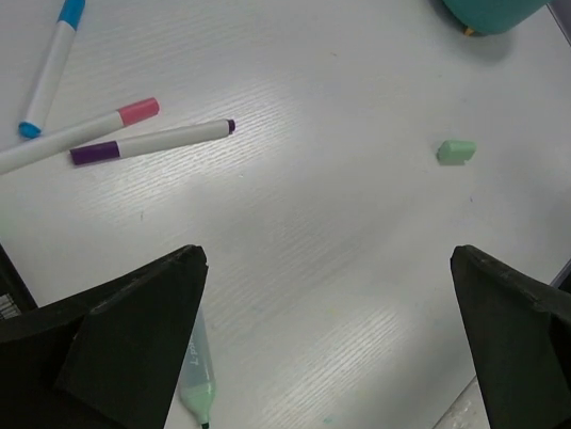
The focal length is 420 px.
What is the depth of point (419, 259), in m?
0.414
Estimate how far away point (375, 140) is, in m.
0.426
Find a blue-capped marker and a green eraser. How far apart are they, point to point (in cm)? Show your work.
Blue-capped marker: pixel (51, 63), depth ≈ 29.7 cm
Green eraser: pixel (456, 152), depth ≈ 45.2 cm
Gap across the image ≈ 33.5 cm
Depth gap = 45.2 − 29.7 = 15.5 cm
Straight-line distance = √(gap across the image² + depth gap²) = √(33.5² + 15.5²) = 36.9 cm
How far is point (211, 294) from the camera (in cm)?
31.5
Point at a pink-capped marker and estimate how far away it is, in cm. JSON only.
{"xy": [80, 131], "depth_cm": 29.5}
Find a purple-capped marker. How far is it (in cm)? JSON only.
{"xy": [155, 141], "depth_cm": 31.8}
